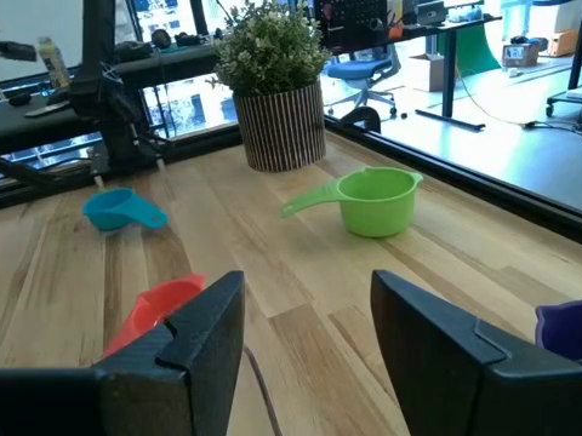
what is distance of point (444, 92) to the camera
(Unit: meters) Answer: Somewhere near 3.49 m.
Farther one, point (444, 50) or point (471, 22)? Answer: Point (444, 50) is the more distant one.
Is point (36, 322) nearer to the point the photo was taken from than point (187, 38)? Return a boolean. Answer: true
